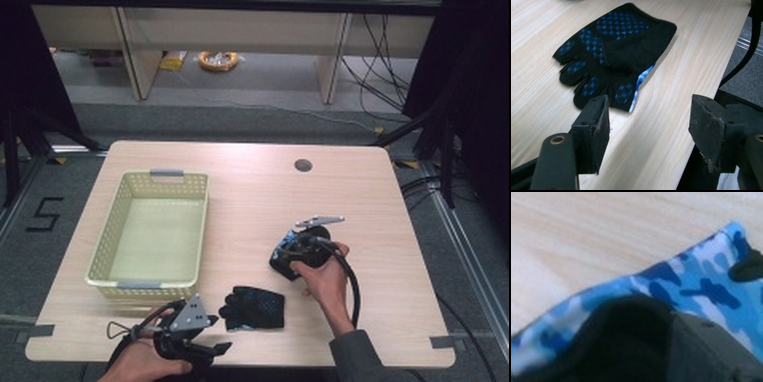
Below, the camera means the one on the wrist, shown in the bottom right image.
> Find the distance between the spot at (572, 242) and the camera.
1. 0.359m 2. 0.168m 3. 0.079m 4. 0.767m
2
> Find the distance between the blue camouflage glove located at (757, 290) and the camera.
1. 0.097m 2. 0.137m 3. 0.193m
2
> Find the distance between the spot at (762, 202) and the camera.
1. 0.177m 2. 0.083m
1
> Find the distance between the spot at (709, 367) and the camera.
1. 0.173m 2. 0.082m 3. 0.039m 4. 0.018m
2
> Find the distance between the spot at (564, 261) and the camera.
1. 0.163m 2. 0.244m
1
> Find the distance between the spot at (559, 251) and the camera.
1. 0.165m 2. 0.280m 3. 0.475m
1
